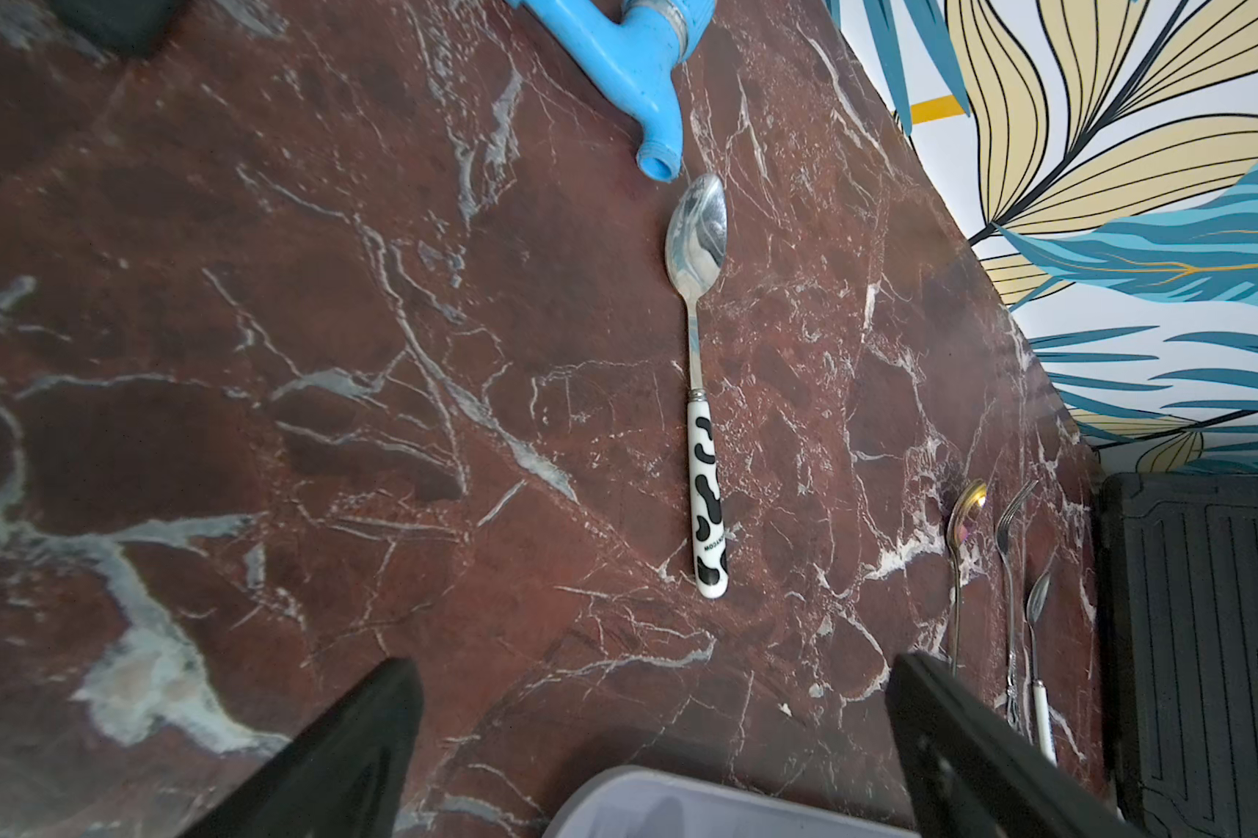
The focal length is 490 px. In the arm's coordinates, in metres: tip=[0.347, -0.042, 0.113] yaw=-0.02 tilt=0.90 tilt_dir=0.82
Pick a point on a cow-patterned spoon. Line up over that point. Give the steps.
Cow-patterned spoon: pixel (699, 384)
Going straight down, the gripper lands at: (473, 589)
Error right in the picture ≈ 0.099 m
Error up in the picture ≈ 0.076 m
Picture right, in the arm's axes = (cos(yaw), sin(yaw)) = (cos(-0.02), sin(-0.02)) = (1.000, -0.020)
Picture up, in the arm's axes = (-sin(yaw), cos(yaw)) = (0.020, 1.000)
Move = error right * picture right + error up * picture up = 0.099 * (1.000, -0.020) + 0.076 * (0.020, 1.000) = (0.101, 0.074) m
New position = tip + move = (0.347, -0.042) + (0.101, 0.074) = (0.448, 0.032) m
Distance to move = sqrt(0.101^2 + 0.074^2) = 0.125 m
Lined up before moving (within 0.02 m)? 0.125 >= 0.02, so no
